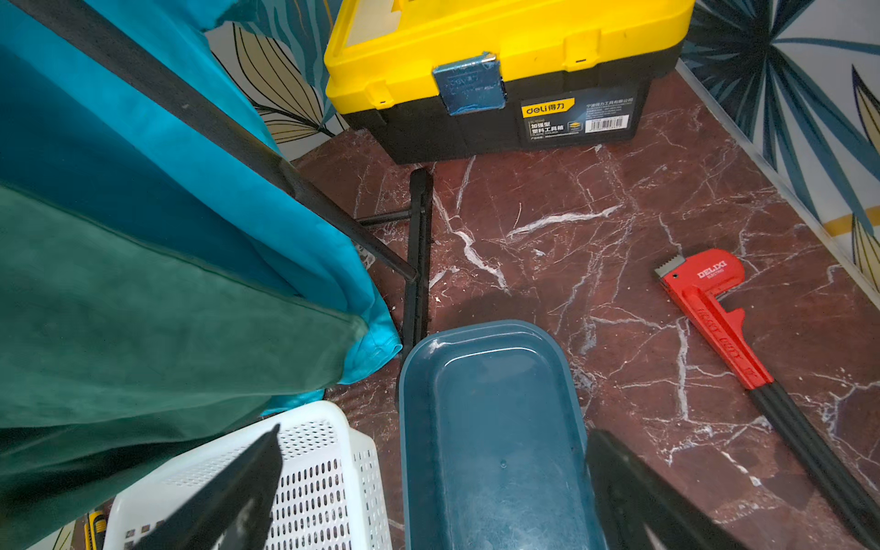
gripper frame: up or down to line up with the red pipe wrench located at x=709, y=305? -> down
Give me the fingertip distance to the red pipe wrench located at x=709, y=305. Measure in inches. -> 12.3 inches
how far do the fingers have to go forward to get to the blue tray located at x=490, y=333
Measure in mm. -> 193 millimeters
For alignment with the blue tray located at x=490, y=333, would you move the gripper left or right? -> right
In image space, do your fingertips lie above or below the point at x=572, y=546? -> above
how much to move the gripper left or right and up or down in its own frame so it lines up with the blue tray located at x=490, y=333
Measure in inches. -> right: 2.2 inches and down: 4.2 inches
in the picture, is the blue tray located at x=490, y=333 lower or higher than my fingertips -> higher
